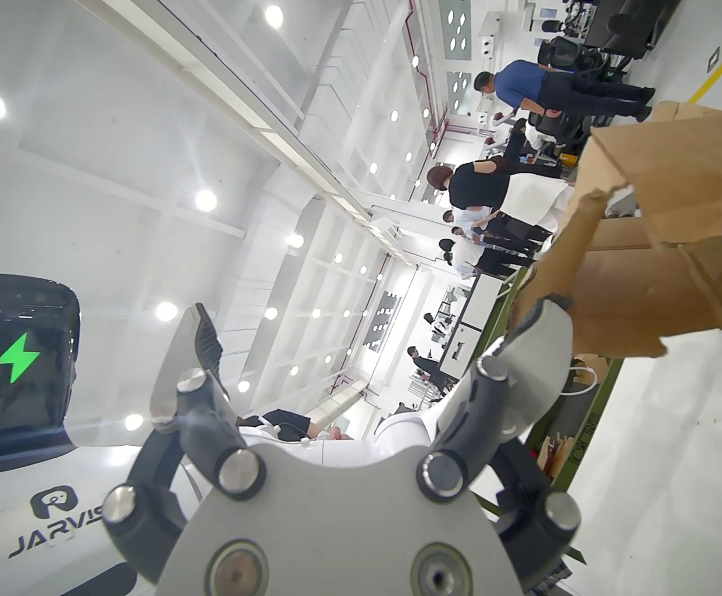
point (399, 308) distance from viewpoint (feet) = 22
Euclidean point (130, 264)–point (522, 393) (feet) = 13
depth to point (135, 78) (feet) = 8
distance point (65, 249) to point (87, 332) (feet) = 3
